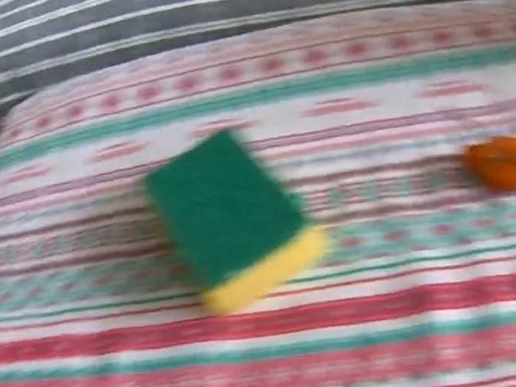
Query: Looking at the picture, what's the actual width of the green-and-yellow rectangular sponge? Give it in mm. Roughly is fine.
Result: 56
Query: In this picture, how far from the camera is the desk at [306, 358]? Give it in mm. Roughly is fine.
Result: 214
